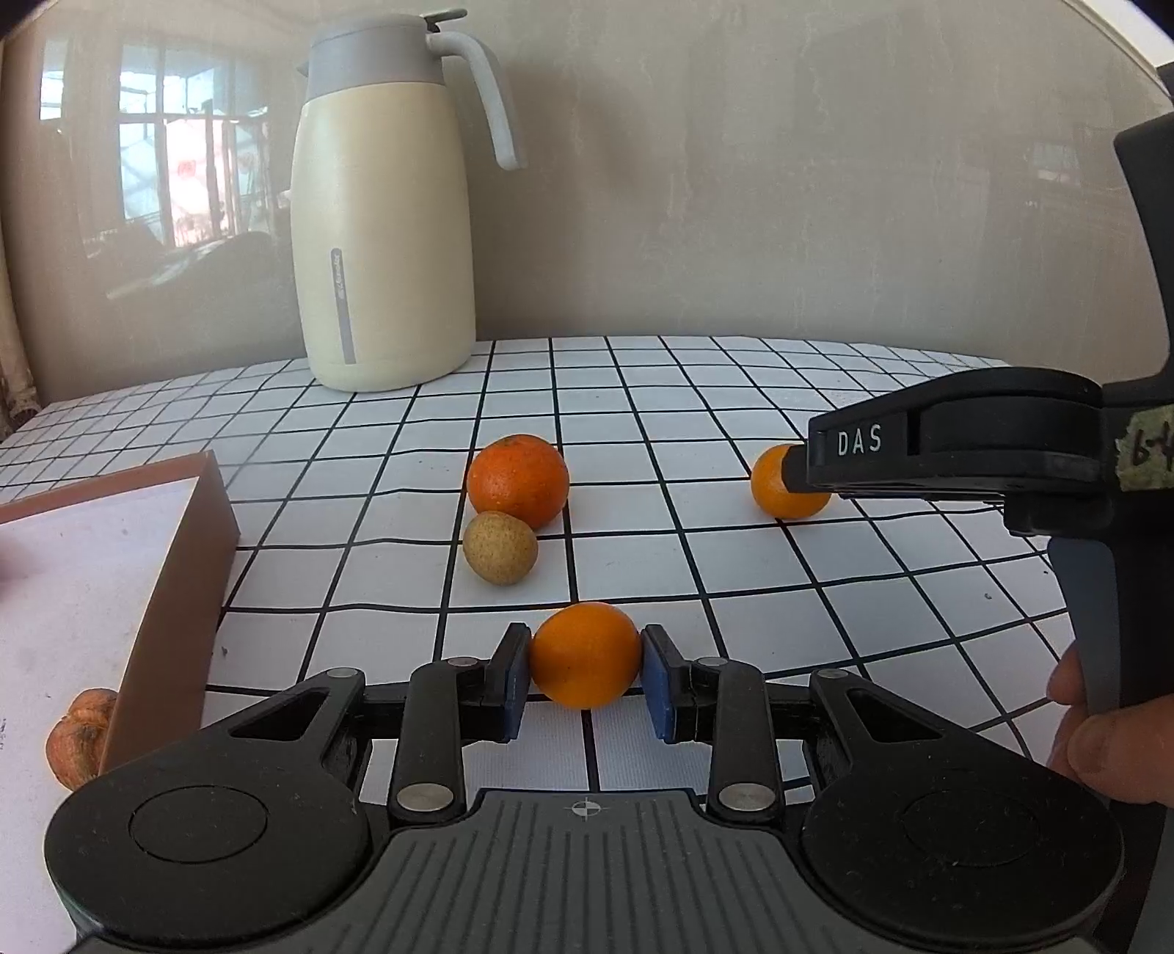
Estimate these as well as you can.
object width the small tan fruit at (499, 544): 2.7 cm.
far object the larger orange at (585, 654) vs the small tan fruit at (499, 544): The small tan fruit.
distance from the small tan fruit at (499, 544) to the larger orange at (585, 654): 6.6 cm.
